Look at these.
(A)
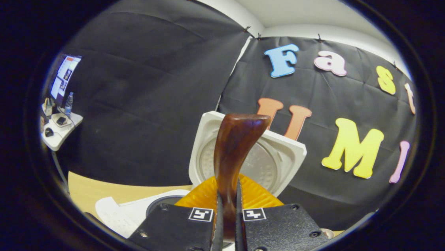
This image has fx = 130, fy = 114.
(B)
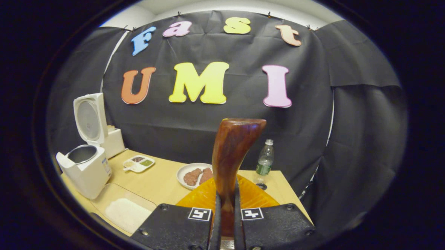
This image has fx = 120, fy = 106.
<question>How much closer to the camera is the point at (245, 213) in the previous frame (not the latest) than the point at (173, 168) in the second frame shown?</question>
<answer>49.2 centimeters</answer>
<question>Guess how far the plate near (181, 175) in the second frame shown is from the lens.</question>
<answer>47.8 centimeters</answer>
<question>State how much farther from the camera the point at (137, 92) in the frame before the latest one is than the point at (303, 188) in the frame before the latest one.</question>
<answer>18.7 centimeters</answer>
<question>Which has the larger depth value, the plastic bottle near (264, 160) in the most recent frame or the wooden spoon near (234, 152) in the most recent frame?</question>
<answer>the plastic bottle</answer>
